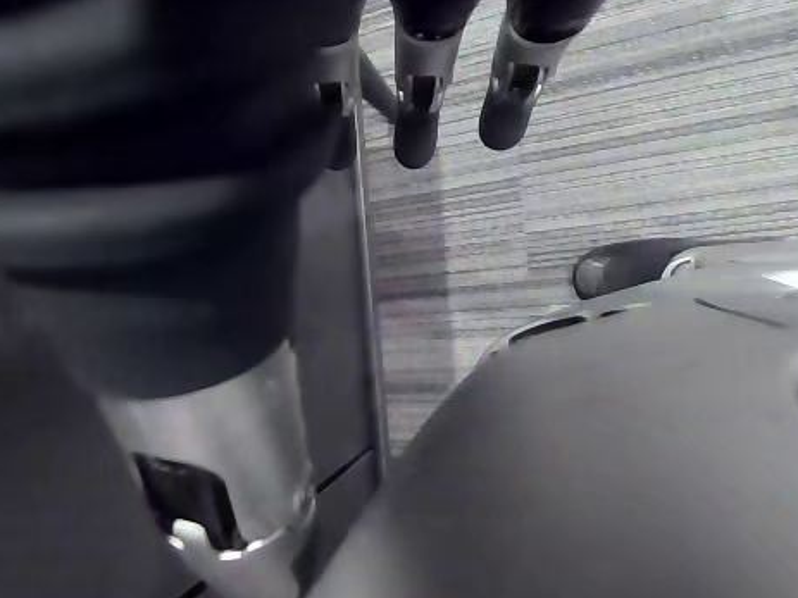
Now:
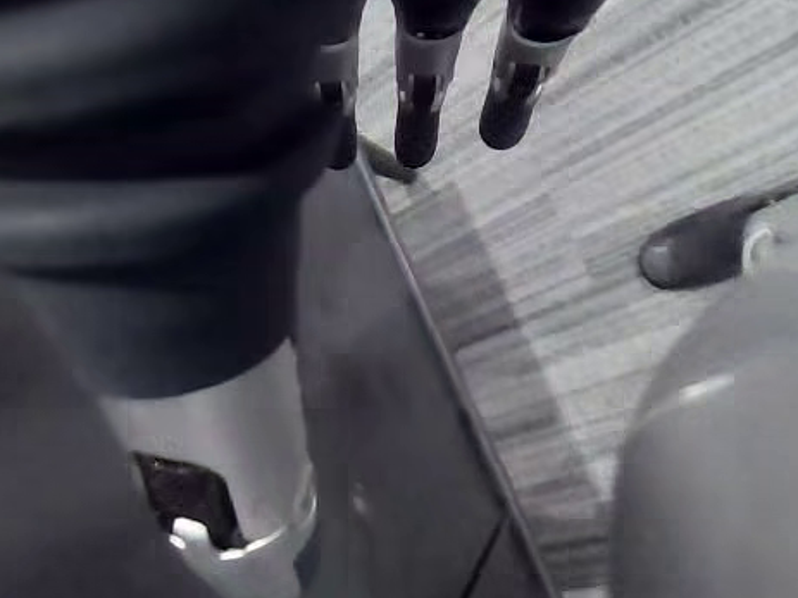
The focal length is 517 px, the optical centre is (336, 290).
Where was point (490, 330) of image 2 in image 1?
[420, 291]
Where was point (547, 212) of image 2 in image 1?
[512, 196]
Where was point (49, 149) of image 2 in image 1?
on the gripper
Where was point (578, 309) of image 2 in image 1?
[505, 295]
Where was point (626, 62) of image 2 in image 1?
[635, 78]
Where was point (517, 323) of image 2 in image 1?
[447, 292]
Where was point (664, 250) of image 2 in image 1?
[599, 266]
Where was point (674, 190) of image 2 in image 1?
[629, 214]
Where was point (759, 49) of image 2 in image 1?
[753, 108]
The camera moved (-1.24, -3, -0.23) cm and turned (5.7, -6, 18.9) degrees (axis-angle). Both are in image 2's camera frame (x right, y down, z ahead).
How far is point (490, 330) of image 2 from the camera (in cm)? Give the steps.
In image 1: (420, 291)
Lens distortion: small
With the camera's turn undone = (420, 291) rotated by (-5.7, 6, -18.9) degrees = (480, 305)
Shift in y = 305 - 330 = -25 px
Pixels from centre = 305 - 290 = 15 px
Depth = (focal length × move down - pixels from centre × move ahead) / shift = (517 × (-3) - 15 × (-0.23)) / (-25) = (-1551 - (-3.45)) / (-25) = -1547.55 / (-25) = 61.9 cm
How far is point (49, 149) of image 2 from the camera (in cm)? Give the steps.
In image 1: it moves with the camera, so can't triangulate
Depth by eye ≈ 4.8 cm
